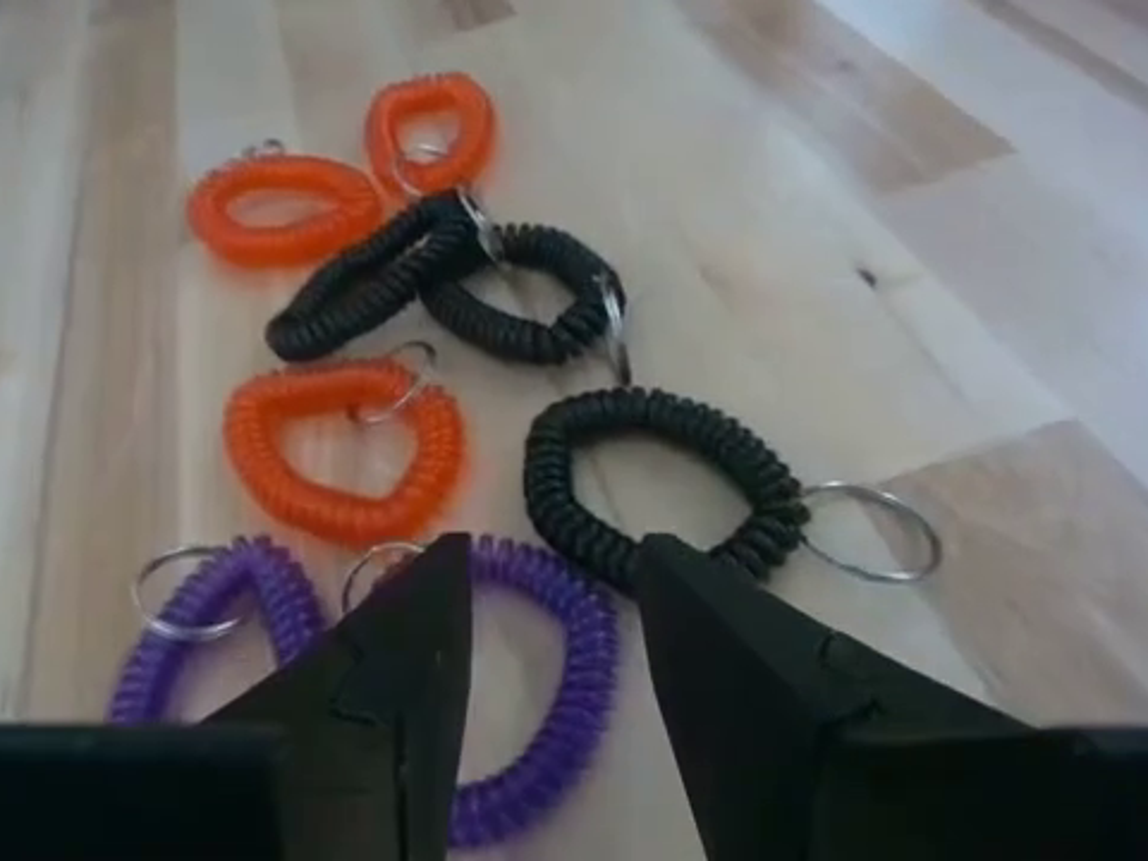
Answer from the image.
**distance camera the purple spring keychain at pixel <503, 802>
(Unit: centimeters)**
Approximately 12.5 centimeters.

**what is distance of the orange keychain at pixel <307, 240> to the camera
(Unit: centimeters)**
Approximately 22.1 centimeters.

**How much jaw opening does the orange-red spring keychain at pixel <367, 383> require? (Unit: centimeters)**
Approximately 5.0 centimeters.

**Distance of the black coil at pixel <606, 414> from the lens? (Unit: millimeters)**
Approximately 163 millimeters.

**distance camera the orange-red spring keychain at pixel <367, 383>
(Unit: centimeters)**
Approximately 18.2 centimeters.

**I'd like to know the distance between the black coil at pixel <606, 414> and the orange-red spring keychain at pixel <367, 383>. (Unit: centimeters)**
Approximately 5.7 centimeters.

